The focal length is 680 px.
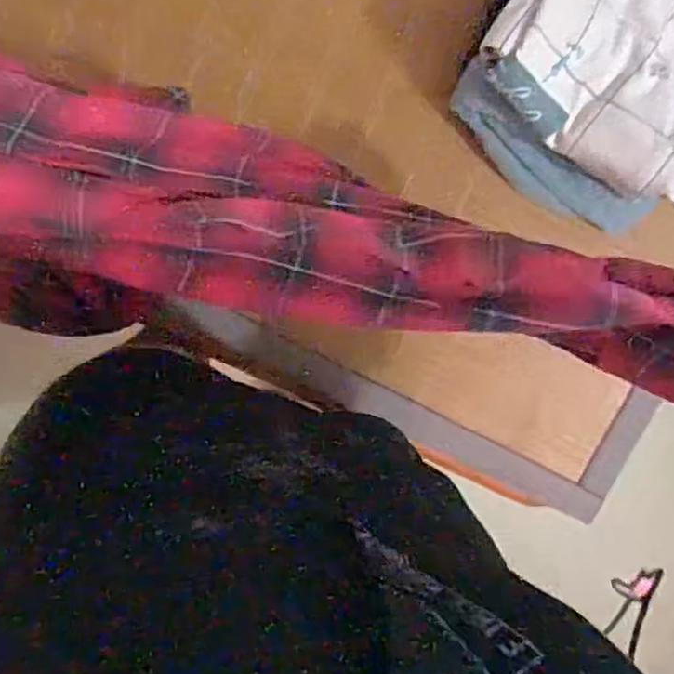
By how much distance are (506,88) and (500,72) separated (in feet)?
0.051

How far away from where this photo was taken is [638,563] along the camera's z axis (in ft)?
2.420

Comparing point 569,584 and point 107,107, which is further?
point 569,584

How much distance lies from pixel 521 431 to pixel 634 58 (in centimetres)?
41.0

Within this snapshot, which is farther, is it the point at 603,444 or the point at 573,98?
the point at 603,444

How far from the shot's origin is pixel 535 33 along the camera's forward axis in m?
0.575

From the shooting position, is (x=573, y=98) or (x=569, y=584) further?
(x=569, y=584)

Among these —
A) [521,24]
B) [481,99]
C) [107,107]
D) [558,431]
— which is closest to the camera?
[107,107]

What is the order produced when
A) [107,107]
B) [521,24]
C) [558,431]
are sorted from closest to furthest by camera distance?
[107,107] < [521,24] < [558,431]

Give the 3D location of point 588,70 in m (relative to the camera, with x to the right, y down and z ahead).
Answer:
(0.222, -0.236, 0.603)

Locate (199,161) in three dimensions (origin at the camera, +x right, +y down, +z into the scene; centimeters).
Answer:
(-8.9, -11.4, 44.2)

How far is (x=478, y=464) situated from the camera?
82.1 centimetres

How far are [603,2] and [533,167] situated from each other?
17.3 centimetres

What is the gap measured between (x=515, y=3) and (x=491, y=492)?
52.2 cm

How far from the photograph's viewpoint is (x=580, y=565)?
0.773 m

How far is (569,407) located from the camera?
766 mm

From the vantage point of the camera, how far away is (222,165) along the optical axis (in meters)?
0.447

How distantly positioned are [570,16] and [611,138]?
0.111 meters

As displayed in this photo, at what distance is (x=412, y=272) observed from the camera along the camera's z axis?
0.448m

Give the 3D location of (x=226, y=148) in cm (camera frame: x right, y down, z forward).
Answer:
(-7.4, -12.5, 45.4)

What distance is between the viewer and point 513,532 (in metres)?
0.803

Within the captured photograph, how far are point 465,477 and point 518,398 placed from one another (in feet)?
0.379

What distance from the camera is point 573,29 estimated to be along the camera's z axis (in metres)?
0.584
